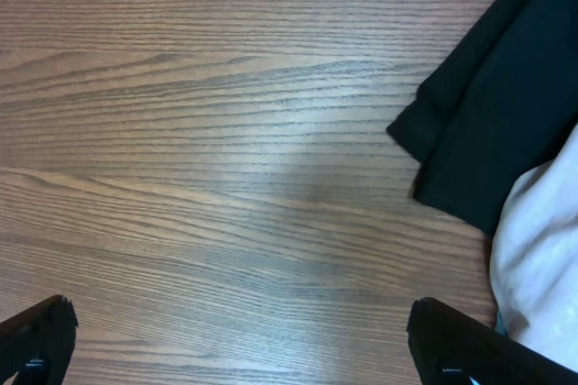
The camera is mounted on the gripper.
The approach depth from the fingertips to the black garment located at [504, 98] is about 18 centimetres.
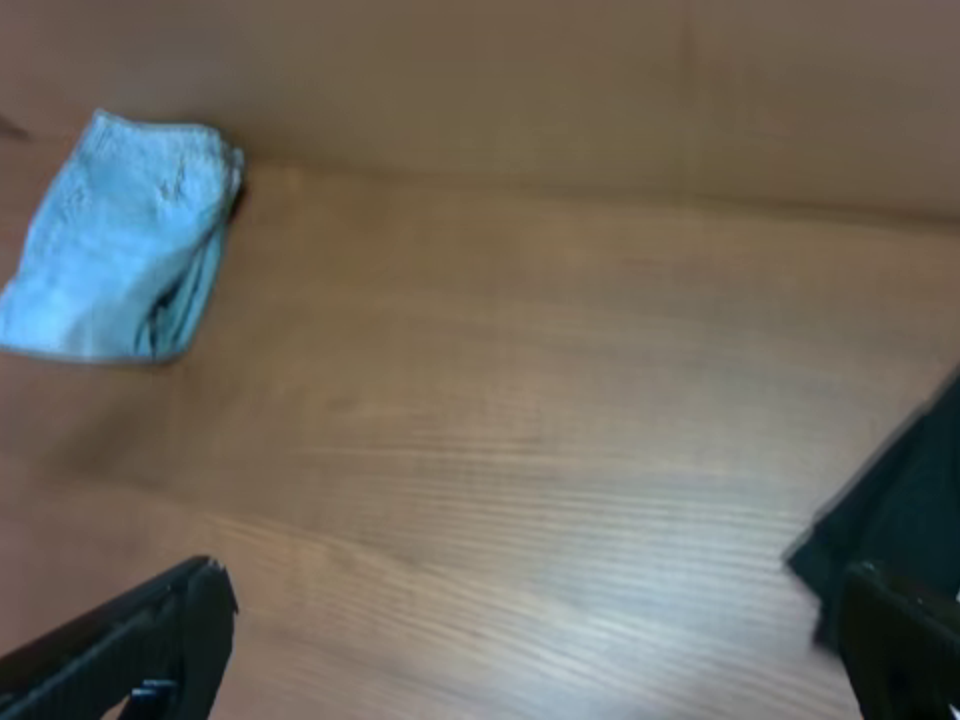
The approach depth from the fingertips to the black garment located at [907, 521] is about 29 centimetres.
